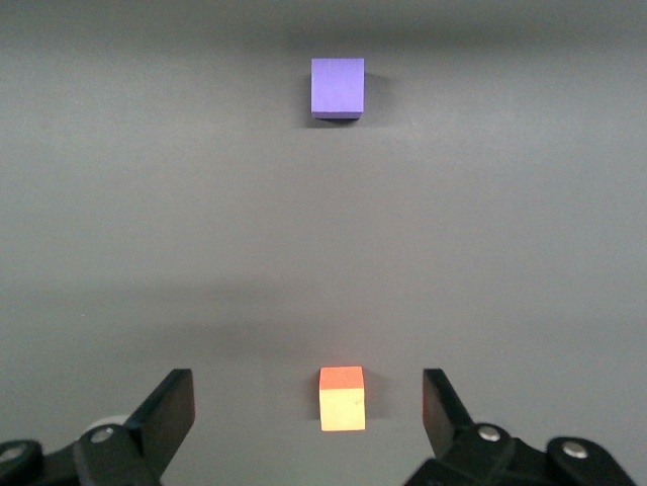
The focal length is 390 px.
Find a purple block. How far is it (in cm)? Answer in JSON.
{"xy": [338, 78], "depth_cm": 45.5}
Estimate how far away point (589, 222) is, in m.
0.535
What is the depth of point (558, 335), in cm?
56.5
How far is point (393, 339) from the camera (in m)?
0.570
